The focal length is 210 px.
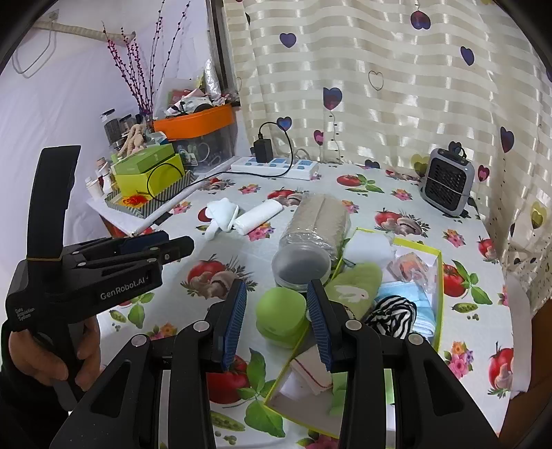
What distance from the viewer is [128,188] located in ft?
1.95

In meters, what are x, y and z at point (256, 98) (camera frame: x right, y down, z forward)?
(-0.059, -0.425, 0.581)

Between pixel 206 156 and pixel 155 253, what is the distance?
2.017 feet

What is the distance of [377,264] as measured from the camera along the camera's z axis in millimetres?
252

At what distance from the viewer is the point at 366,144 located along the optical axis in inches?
20.18

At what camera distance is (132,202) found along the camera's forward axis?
567mm

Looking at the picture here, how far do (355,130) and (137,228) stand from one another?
63.2 centimetres

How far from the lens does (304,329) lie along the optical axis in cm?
19.9

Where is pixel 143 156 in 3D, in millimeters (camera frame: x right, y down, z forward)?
(-403, -232, 533)

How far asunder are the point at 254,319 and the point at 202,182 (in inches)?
19.52

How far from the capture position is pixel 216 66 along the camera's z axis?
1.870 ft

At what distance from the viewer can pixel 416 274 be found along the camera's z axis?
214 mm

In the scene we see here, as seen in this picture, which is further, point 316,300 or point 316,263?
point 316,263

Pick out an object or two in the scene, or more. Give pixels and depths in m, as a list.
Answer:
- green bunny cloth (355,287): 0.213 m
- striped sock (393,314): 0.182 m
- yellow-rimmed box (438,276): 0.233 m
- white cloth roll (258,216): 0.401 m
- round green case (281,316): 0.194 m

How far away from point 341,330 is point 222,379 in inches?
7.66

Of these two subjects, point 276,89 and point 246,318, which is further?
point 276,89

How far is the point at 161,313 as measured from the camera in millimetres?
270

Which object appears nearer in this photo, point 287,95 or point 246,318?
point 246,318
